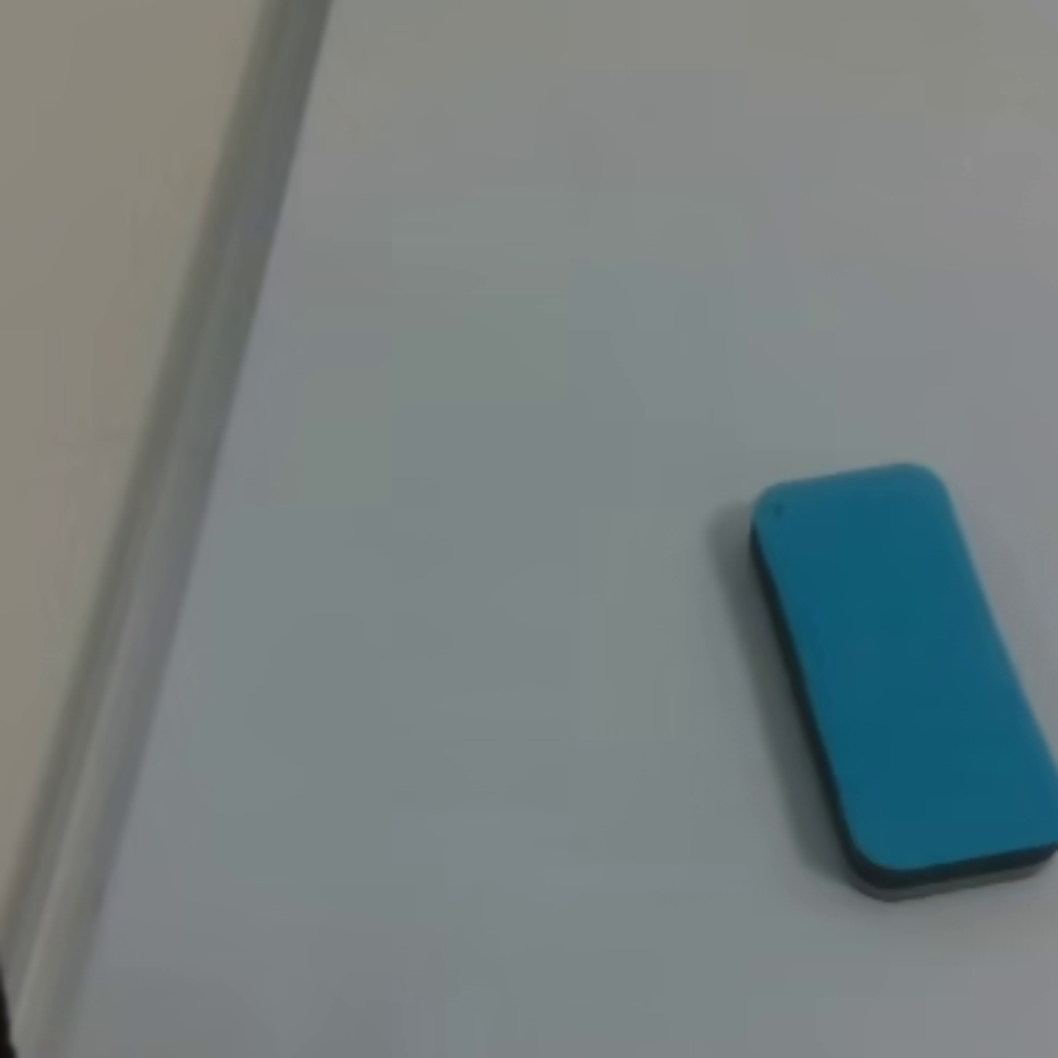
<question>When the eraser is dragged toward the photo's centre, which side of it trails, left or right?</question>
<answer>right</answer>
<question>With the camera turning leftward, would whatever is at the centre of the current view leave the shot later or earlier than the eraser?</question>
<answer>later</answer>
